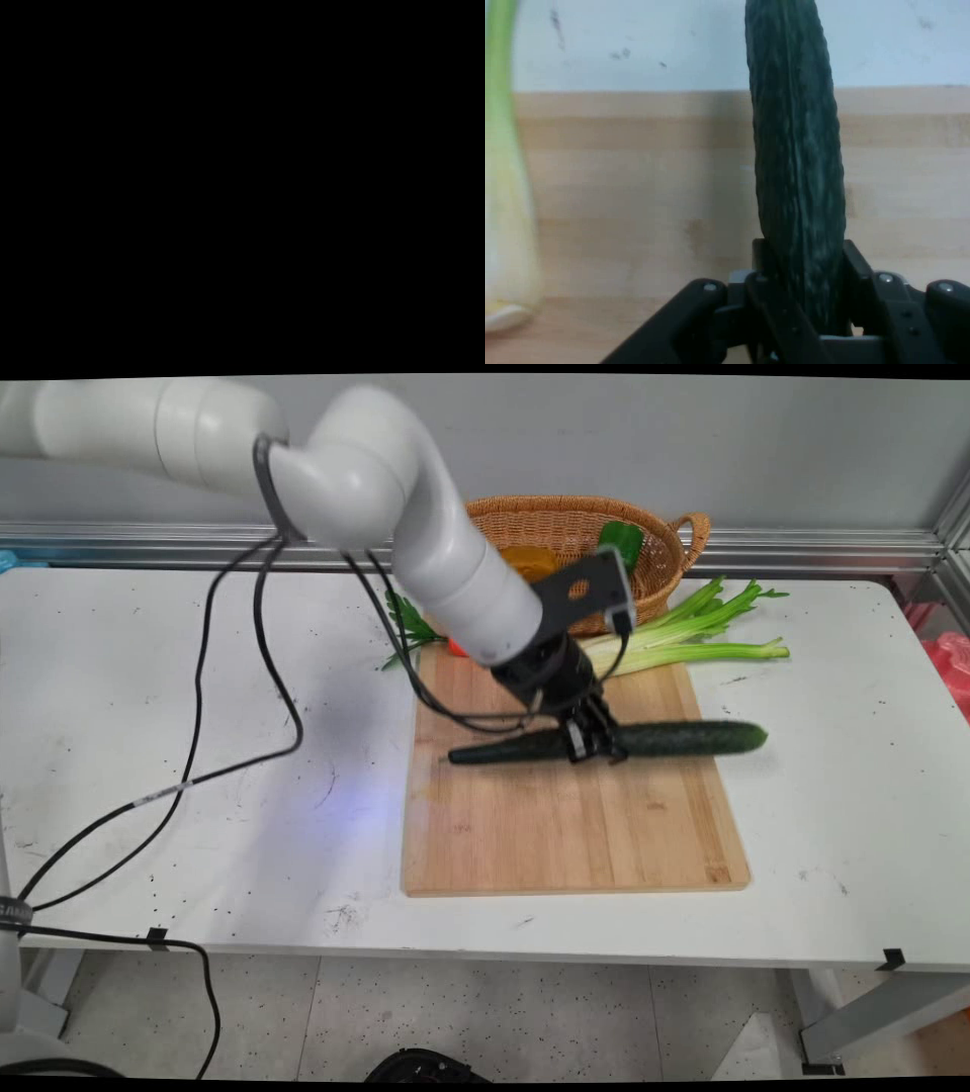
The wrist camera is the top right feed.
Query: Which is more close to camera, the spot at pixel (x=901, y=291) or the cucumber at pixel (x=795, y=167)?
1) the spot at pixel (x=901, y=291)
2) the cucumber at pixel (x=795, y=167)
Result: 1)
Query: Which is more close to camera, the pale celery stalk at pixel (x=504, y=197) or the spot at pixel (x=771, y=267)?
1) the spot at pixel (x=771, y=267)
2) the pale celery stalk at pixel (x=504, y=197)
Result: 1)
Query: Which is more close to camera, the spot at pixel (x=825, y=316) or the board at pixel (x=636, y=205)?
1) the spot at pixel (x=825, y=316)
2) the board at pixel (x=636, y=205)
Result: 1)
